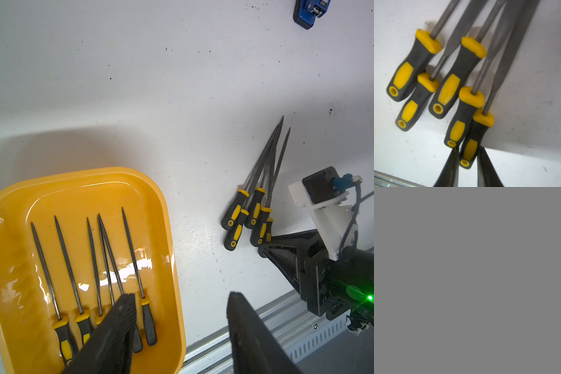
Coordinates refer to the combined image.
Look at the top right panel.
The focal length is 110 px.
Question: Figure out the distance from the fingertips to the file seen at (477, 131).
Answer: Approximately 29 millimeters

